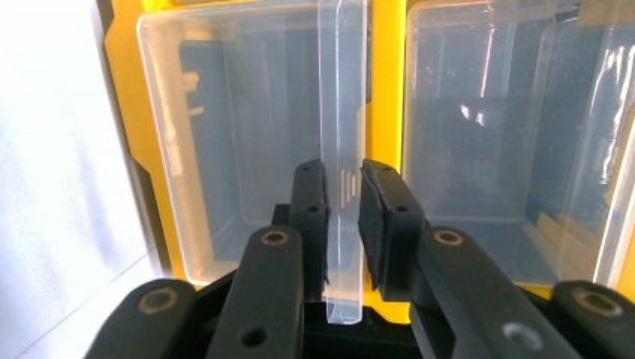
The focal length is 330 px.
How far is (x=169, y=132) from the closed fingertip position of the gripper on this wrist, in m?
0.081

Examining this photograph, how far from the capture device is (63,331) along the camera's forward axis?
0.394 ft

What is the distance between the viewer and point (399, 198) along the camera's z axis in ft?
0.268

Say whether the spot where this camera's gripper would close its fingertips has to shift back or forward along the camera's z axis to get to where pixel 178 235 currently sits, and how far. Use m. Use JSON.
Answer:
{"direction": "forward", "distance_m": 0.040}

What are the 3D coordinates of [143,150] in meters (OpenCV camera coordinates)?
(-0.077, -0.013, 0.143)

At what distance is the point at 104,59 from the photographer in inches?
5.21

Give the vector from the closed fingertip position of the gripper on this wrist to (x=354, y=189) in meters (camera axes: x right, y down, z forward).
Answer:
(0.002, -0.004, -0.015)

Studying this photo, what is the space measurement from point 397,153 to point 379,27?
0.153ft

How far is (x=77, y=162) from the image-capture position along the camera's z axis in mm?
123

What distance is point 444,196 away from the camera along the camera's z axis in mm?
198

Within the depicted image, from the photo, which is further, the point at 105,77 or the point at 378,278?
the point at 105,77

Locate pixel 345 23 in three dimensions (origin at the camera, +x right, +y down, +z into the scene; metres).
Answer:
(0.007, -0.040, 0.084)

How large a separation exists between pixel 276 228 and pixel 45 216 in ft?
0.302

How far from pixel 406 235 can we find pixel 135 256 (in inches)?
5.24

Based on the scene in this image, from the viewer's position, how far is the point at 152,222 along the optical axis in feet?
0.533

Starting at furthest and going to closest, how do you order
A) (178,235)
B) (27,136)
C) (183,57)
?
(178,235) → (183,57) → (27,136)

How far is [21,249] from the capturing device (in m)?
0.106

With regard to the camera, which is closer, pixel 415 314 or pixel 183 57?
pixel 415 314

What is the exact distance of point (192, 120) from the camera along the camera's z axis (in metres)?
0.149

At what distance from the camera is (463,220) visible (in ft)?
0.641

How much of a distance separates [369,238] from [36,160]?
11.3 cm

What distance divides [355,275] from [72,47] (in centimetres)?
13.1

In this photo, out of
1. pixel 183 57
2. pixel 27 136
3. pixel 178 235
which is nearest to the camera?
pixel 27 136

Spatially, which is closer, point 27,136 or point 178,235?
point 27,136

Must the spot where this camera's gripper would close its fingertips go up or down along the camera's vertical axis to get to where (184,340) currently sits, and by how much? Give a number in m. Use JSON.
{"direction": "down", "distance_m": 0.020}

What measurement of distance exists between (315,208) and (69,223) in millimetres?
101

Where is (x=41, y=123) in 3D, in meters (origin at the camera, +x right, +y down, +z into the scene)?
(-0.094, -0.019, 0.110)
